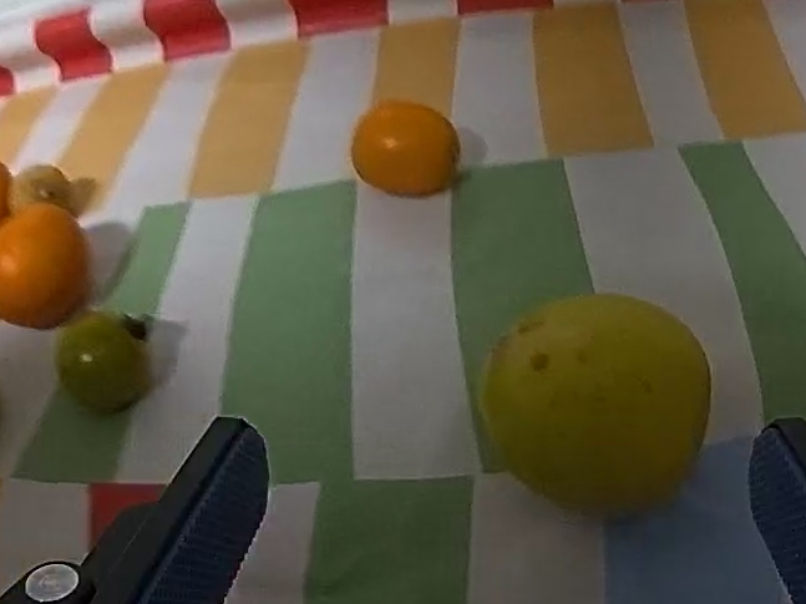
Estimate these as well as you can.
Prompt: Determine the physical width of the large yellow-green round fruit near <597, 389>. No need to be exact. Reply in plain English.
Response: Maybe 47 mm.

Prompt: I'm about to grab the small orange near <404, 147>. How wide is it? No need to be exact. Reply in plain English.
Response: The small orange near <404, 147>: about 36 mm.

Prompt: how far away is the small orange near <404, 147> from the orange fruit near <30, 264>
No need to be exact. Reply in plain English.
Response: It comes to 129 mm.

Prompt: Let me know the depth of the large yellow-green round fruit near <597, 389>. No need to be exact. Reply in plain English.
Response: Its depth is about 144 mm.

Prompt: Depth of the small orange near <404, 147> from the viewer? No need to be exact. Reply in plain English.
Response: The camera is 245 mm from the small orange near <404, 147>.

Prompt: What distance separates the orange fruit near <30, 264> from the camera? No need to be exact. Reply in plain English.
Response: Maybe 209 mm.

